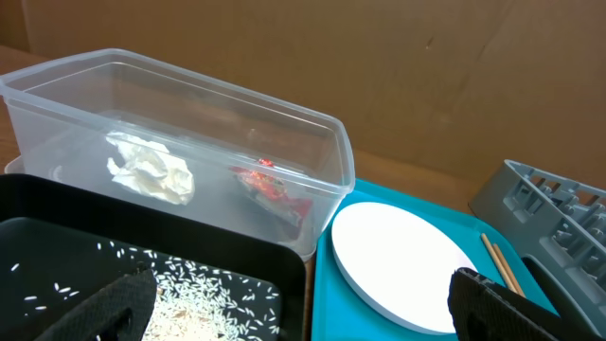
Q: The white tissue, left or right of the fingertips, and how much?
A: right: 13.3 centimeters B: left: 13.3 centimeters
A: B
Q: Along the line the hand is pointing, how far ahead of the fingertips does the white tissue lie?
A: 17.4 centimeters B: 11.3 centimeters C: 7.3 centimeters
A: A
